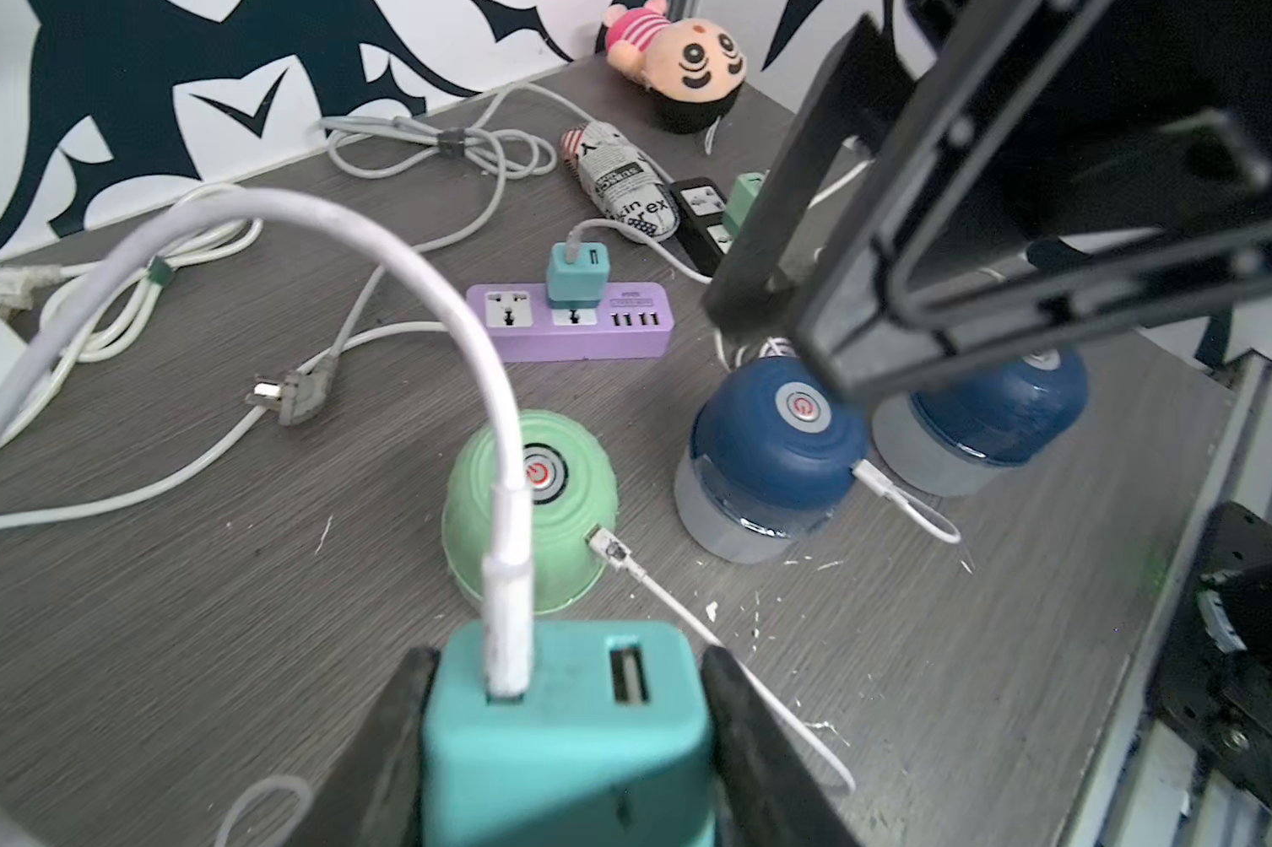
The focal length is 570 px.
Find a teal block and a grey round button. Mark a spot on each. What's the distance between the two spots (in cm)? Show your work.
Teal block: pixel (569, 781), depth ≈ 7.2 cm
Grey round button: pixel (799, 401), depth ≈ 30.1 cm
Gap in the image plane ≈ 13.0 cm
Depth gap = 30.1 − 7.2 = 22.9 cm
Straight-line distance = √(gap in the image plane² + depth gap²) = √(13.0² + 22.9²) = 26.3 cm
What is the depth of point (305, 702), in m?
0.29
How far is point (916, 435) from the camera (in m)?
0.39
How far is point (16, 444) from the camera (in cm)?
35.4
